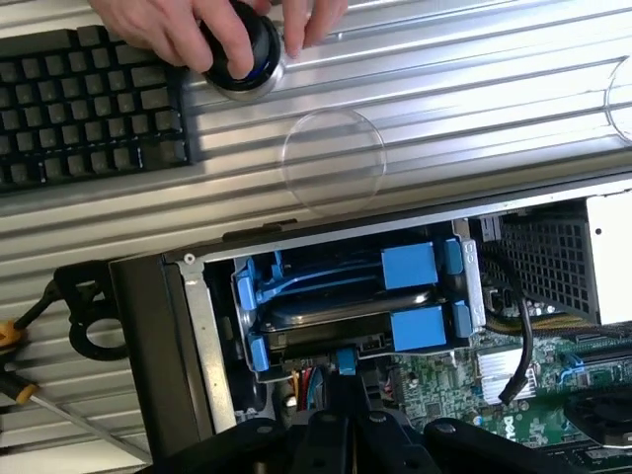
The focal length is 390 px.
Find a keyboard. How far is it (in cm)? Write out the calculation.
Location: (91, 103)
Endpoints: (79, 28), (97, 177)
Apparent size = √((97 − 79)² + (177 − 28)²) = 150 px
True size ≈ 12.1 cm
Distance from the camera = focal length × true size / apparent size = 390 × 12.1 / 150 = 31.5 cm
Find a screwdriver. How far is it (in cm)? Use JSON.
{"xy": [18, 389], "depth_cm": 36.2}
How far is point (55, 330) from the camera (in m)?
0.369
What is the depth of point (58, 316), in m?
0.368
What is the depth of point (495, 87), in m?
0.348
